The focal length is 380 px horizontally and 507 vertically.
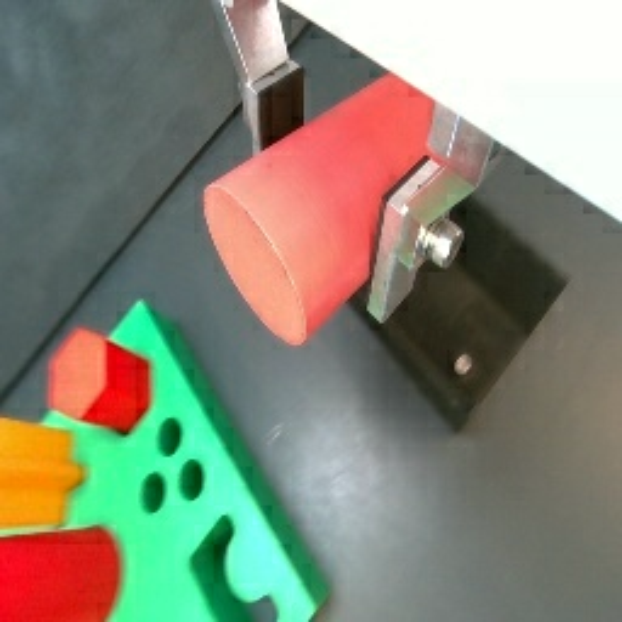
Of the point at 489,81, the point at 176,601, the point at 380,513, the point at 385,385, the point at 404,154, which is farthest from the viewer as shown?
the point at 385,385

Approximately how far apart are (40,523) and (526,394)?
360mm

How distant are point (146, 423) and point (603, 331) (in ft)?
1.130

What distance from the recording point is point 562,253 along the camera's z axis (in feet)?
0.965

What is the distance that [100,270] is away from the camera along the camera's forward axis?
406mm

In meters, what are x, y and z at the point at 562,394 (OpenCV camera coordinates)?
(0.185, 0.044, 0.270)

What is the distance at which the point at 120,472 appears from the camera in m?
0.290

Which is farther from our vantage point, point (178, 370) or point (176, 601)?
point (178, 370)

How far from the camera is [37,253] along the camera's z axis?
38.2 cm

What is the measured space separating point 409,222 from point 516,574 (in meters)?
0.235

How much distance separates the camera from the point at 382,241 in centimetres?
11.9

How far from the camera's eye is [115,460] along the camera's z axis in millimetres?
294

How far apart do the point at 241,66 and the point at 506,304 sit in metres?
0.237

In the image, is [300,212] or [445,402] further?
[445,402]

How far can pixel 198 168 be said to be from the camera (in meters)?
0.413

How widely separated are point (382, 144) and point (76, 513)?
0.302 m

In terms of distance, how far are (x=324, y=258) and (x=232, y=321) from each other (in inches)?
9.68

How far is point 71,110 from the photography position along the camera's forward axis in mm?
365

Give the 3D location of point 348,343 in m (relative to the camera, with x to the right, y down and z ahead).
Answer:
(0.038, 0.019, 0.321)

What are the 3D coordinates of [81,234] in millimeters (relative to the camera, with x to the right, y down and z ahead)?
(-230, -62, 391)

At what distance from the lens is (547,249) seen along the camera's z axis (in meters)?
0.298

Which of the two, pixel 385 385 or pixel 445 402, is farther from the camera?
pixel 385 385

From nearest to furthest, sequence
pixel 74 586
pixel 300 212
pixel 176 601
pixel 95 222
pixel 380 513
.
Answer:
pixel 300 212 < pixel 74 586 < pixel 176 601 < pixel 380 513 < pixel 95 222
